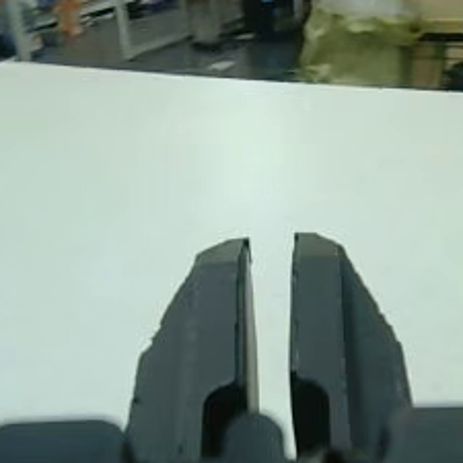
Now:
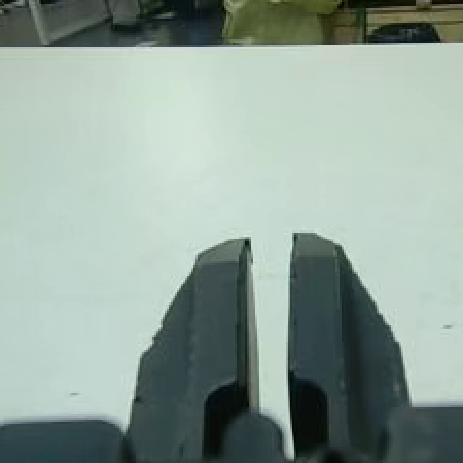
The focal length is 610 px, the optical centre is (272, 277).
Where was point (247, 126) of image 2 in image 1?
[333, 170]
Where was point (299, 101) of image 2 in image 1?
[385, 148]
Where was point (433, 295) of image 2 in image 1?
out of view
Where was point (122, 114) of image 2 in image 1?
[211, 146]
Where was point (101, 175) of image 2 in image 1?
[190, 209]
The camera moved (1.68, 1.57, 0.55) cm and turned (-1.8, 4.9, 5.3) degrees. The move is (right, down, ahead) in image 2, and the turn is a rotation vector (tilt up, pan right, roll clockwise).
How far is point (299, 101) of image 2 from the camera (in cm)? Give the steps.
Match in image 1: (385, 148)
Lens distortion: small
With the camera's turn undone = (385, 148) rotated by (1.8, -4.9, -5.3) degrees = (319, 122)
Disparity in y = 122 - 101 = 21 px
Pixels from centre = 122 - 277 = -155 px
Depth = (focal length · move down - pixels from centre · move ahead) / disparity = (610 · 1.57 - (-155) · 0.55) / 21 = (957.7 - (-85.25)) / 21 = 1042.95 / 21 = 49.7 cm
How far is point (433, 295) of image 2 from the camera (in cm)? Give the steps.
Match in image 1: out of view, so can't triangulate
Depth ≈ 27.1 cm
